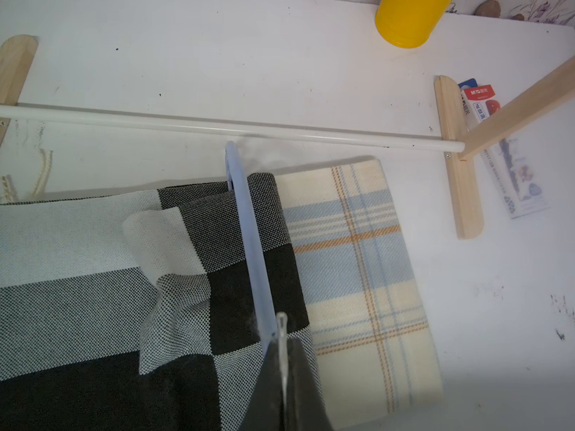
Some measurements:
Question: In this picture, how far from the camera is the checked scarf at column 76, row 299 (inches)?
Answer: roughly 9.0 inches

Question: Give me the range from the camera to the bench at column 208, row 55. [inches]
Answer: roughly 13.2 inches

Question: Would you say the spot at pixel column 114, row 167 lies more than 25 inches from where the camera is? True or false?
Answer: false

